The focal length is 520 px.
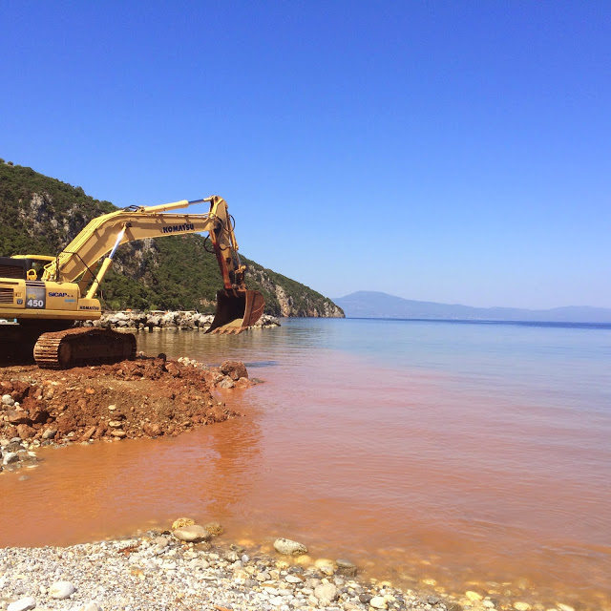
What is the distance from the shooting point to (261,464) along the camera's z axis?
8438 mm

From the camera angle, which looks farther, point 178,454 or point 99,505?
point 178,454

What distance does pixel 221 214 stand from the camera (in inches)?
782

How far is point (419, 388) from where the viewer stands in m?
16.9

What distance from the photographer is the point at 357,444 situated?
31.9ft

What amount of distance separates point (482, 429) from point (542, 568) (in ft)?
20.0

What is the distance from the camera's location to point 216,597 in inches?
167

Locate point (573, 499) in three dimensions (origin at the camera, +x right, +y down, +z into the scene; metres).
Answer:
(3.69, 2.67, 7.20)

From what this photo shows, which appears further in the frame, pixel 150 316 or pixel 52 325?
pixel 150 316

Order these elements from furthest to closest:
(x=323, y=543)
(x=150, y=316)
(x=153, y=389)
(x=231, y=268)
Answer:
1. (x=150, y=316)
2. (x=231, y=268)
3. (x=153, y=389)
4. (x=323, y=543)

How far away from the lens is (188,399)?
1153 cm

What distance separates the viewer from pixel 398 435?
10461 mm

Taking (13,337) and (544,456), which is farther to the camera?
(13,337)

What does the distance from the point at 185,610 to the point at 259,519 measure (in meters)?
2.30

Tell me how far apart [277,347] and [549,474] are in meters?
26.2

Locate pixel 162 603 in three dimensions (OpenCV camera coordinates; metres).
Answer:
(-1.11, 2.32, 4.07)

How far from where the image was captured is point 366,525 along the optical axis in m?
6.15

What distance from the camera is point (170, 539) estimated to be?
5.47m

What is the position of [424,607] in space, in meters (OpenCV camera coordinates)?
(1.00, 2.55, 4.42)

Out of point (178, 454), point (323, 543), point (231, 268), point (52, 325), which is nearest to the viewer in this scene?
point (323, 543)

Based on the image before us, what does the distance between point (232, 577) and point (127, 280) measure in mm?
68235

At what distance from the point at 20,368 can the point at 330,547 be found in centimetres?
1019

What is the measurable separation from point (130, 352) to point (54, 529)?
9.68m
